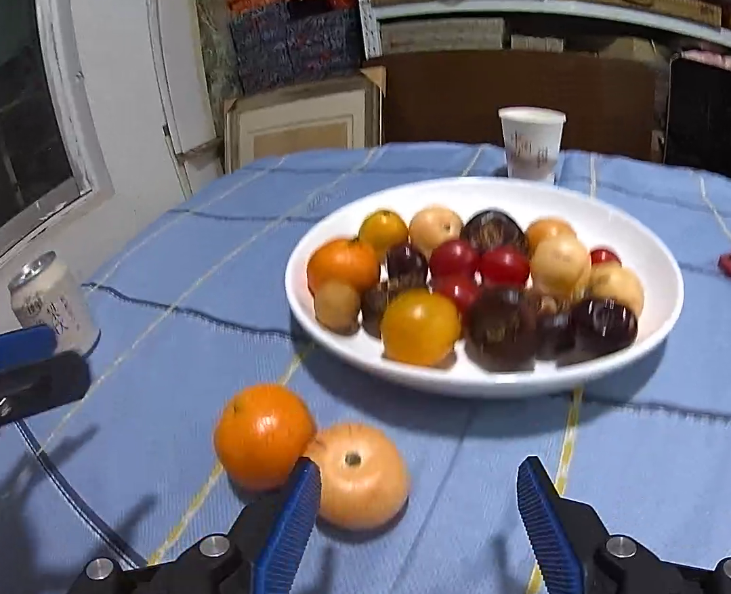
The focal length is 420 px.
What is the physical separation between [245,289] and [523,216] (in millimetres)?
237

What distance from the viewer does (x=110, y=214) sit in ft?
3.968

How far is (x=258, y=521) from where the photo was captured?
8.4 centimetres

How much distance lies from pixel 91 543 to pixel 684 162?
136.0cm

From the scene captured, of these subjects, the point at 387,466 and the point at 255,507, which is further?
the point at 387,466

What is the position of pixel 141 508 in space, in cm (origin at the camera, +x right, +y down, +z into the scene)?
(-12.1, 10.3, 17.5)

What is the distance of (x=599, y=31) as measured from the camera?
36.99 inches

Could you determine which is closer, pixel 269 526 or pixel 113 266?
pixel 269 526

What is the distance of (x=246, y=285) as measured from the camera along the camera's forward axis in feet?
1.101

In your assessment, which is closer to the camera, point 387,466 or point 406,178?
point 387,466

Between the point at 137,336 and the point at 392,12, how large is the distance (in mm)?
1269

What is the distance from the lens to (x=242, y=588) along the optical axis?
2.50 inches

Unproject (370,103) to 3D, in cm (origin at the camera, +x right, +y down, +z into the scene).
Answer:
(-0.1, -62.2, 123.7)

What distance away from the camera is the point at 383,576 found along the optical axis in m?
0.133

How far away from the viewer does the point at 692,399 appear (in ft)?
0.549

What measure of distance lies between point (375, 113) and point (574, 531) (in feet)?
4.377

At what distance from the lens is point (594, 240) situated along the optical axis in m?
0.287
